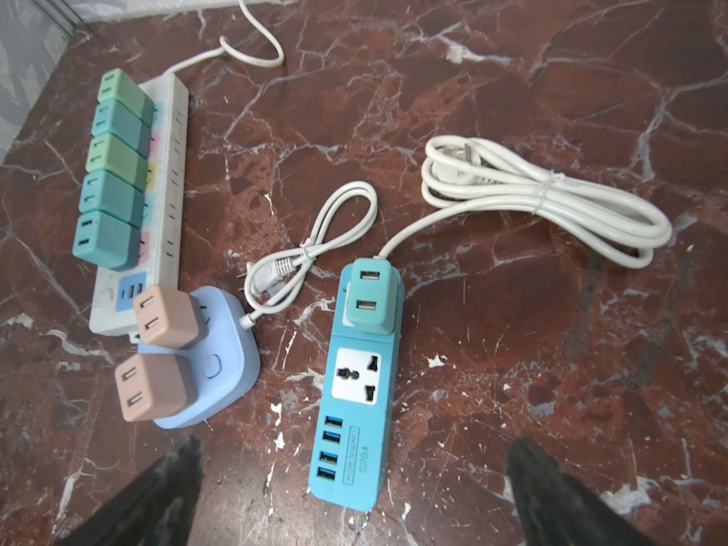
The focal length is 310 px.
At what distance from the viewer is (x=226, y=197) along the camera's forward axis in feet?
1.12

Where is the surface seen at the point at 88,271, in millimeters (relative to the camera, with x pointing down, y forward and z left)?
(-2, 356, 333)

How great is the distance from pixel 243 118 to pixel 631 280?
1.351ft

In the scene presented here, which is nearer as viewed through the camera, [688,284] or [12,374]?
[688,284]

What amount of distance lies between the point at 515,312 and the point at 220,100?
0.41m

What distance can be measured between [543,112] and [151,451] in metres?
0.46

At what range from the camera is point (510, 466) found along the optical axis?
0.10 metres

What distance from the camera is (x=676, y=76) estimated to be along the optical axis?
0.886 feet

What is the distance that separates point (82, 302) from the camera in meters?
0.34

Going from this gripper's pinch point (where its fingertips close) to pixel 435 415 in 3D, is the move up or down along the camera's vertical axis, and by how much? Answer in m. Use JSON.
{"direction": "down", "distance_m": 0.050}

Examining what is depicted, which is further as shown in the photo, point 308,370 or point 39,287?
point 39,287

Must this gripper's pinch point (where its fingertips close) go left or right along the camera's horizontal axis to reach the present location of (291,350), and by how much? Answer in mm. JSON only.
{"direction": "left", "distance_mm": 60}

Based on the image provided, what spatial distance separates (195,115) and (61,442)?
37.6 cm

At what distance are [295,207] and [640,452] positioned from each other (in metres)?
0.32

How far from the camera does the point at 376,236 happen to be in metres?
0.29

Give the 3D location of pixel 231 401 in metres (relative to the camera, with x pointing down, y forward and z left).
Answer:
(0.104, 0.260, 0.115)

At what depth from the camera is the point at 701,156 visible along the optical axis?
0.25 meters

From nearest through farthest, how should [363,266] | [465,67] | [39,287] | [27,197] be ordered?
[363,266]
[465,67]
[39,287]
[27,197]

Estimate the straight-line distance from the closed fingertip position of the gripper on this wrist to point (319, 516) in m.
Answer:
0.18

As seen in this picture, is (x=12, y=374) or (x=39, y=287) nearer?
(x=12, y=374)

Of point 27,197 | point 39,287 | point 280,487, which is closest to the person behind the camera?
point 280,487

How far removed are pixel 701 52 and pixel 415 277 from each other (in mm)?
295

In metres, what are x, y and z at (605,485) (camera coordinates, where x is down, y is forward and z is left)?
(0.127, 0.204, -0.154)

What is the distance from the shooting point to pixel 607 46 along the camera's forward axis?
29.3cm

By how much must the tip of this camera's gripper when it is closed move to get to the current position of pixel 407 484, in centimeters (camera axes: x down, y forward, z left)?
(9.3, 13.1, -3.7)

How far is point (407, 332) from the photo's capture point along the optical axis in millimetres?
256

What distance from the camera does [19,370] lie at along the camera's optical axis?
1.106 ft
